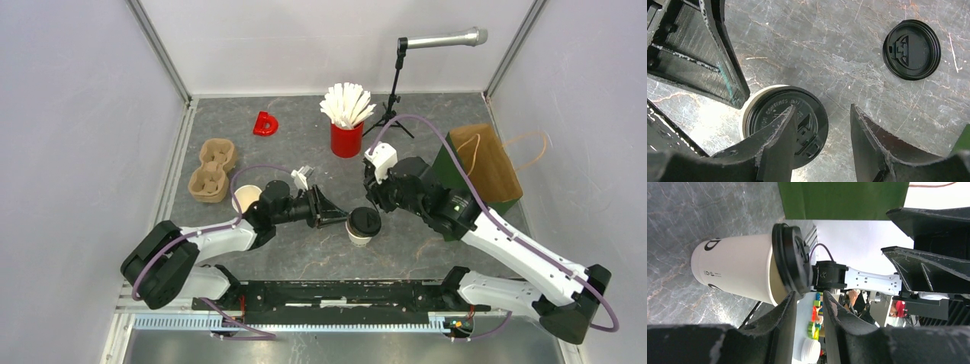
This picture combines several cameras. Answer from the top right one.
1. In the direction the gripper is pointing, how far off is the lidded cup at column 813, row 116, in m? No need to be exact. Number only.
0.05
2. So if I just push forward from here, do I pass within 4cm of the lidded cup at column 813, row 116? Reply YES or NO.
NO
